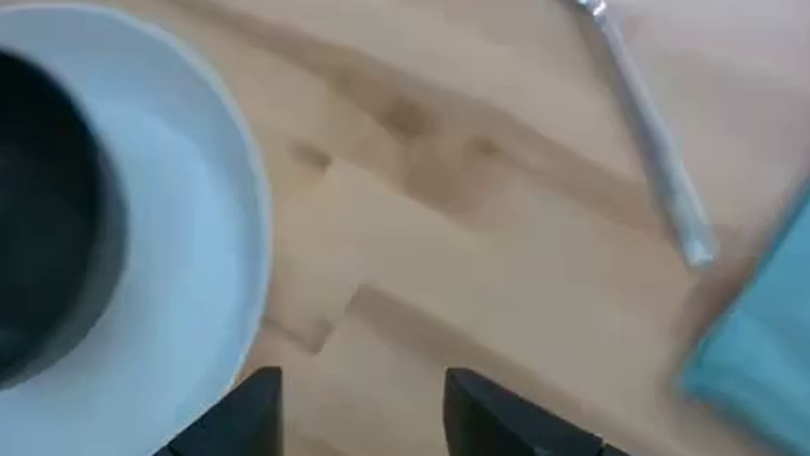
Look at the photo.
Query: Which way should the gripper move sideways to bump into the fork at <624, 68>, left or right, from the camera's view?
Result: right
Query: Is the fork at <624, 68> more or less of a hazard to an arm working on the left side of the view than to one on the right?
Result: less
